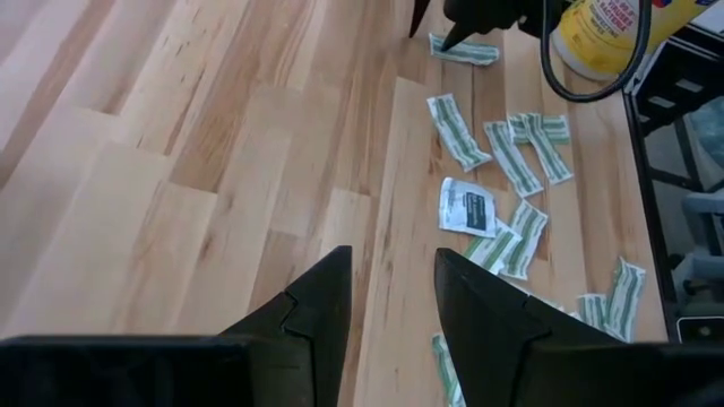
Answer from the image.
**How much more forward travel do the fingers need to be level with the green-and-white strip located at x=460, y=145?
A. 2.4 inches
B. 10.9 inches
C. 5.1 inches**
B

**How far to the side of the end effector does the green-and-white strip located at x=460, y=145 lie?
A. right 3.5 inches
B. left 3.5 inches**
A

